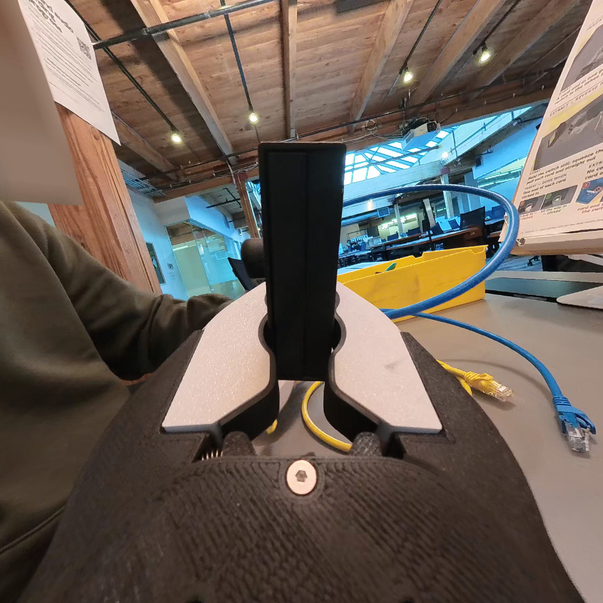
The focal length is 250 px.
What's the depth of pixel [199, 321] in this frame?
A) 10.9 in
B) 15.5 in
C) 7.6 in
B) 15.5 in
What's the depth of pixel [147, 113] in this frame?
A) 79.9 in
B) 139.1 in
B) 139.1 in
What's the depth of pixel [542, 335] in this frame?
A) 12.0 in
B) 8.1 in
A) 12.0 in
What's the depth of pixel [323, 311] in this frame?
A) 11.0 in
B) 19.5 in
C) 6.2 in
D) 3.5 in
D) 3.5 in
What's the depth of pixel [144, 39] in this frame?
A) 100.6 in
B) 45.9 in
A) 100.6 in
What's the depth of pixel [220, 309] in this frame?
A) 33.3 in
B) 3.3 in
C) 7.2 in
D) 15.5 in
D) 15.5 in
